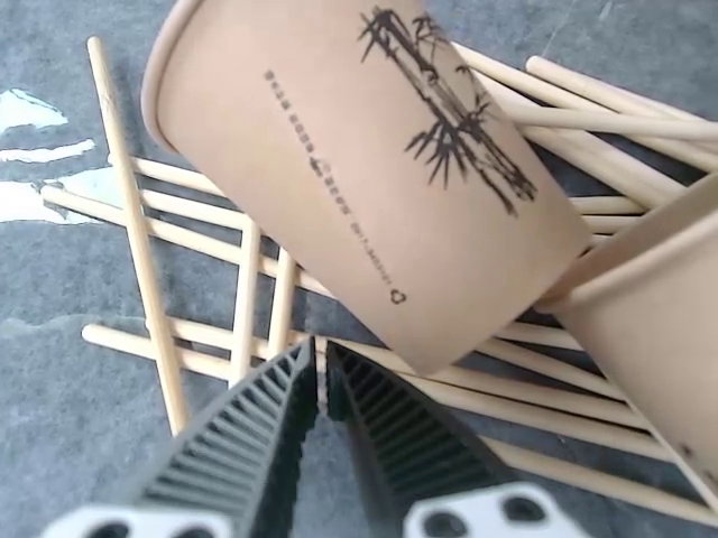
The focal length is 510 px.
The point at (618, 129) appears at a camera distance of 134 millimetres.
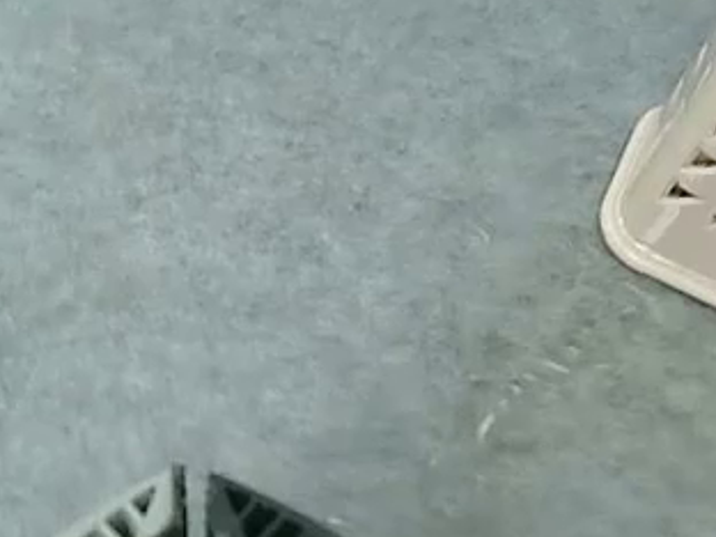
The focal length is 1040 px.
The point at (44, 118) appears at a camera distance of 262 millimetres.
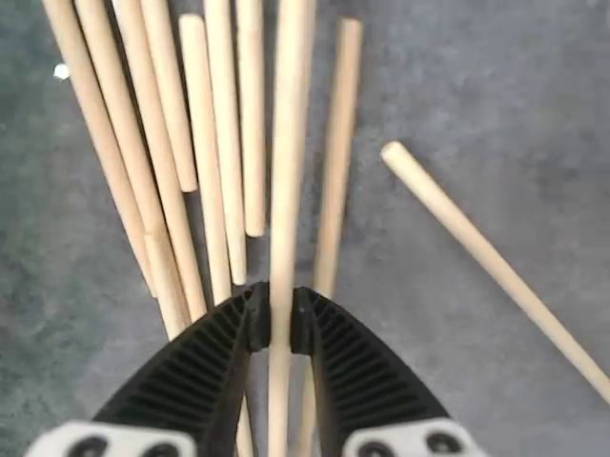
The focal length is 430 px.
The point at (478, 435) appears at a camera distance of 169 millimetres.
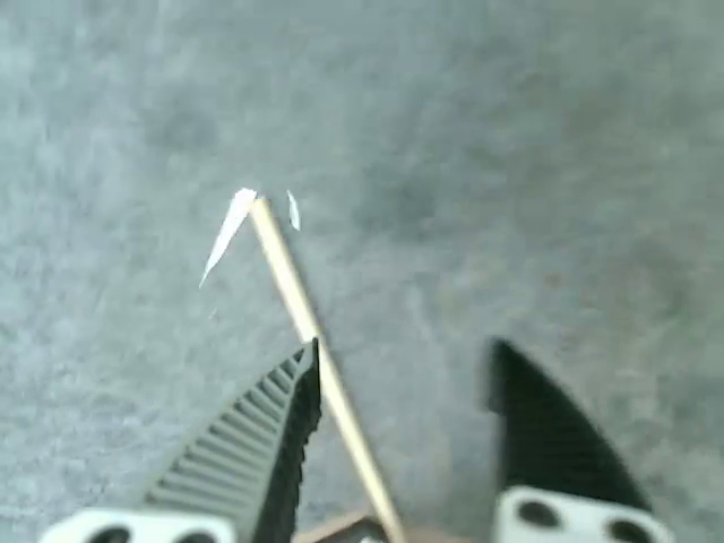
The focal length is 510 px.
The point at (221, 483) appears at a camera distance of 82 millimetres.
